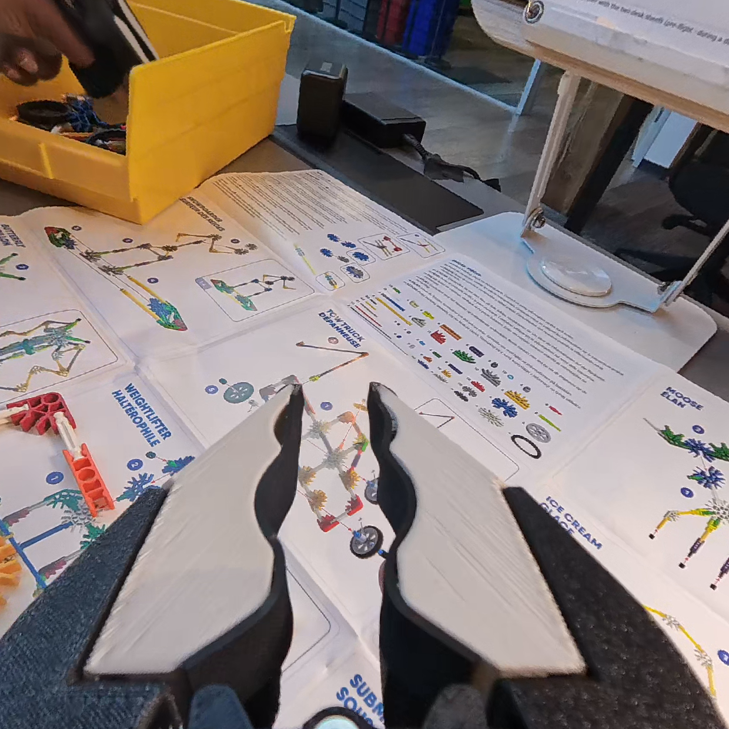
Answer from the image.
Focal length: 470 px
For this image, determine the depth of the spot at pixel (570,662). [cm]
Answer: 6.0
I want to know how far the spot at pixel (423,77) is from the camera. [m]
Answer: 4.281
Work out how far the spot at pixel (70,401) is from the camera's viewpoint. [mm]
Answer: 236
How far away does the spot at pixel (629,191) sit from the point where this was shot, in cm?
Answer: 307.5
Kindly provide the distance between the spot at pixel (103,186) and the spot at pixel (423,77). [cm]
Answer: 451.2
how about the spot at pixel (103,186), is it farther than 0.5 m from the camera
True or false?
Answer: False
